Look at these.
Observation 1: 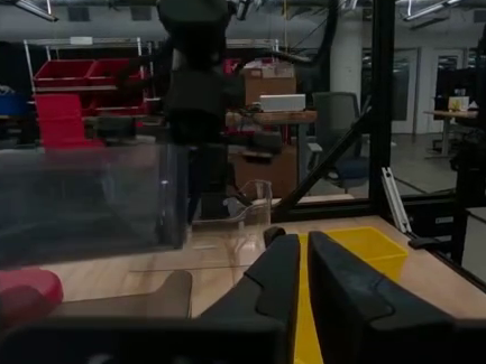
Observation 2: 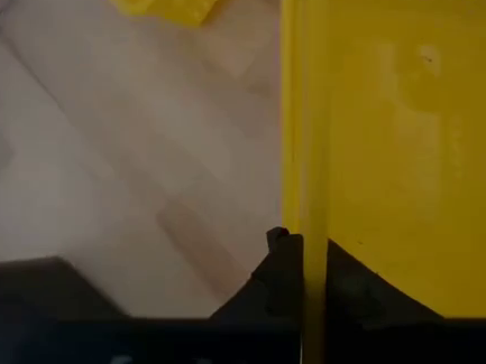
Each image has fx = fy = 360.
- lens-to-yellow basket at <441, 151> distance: 0.16m
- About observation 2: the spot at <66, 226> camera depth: 0.25m
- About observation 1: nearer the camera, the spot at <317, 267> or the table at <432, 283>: the spot at <317, 267>
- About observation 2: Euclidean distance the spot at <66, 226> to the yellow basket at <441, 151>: 0.23m
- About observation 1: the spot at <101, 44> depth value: 4.74m
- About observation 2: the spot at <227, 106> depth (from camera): 0.21m
